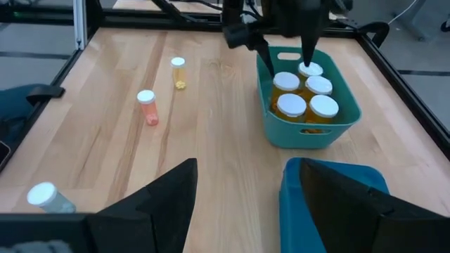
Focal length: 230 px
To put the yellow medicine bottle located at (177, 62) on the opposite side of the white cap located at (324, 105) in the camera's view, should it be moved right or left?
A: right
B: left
A
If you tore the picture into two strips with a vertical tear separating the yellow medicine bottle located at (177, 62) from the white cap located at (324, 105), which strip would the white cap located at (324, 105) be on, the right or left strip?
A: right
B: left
A
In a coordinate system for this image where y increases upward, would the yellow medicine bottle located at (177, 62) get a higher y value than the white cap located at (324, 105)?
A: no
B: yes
B
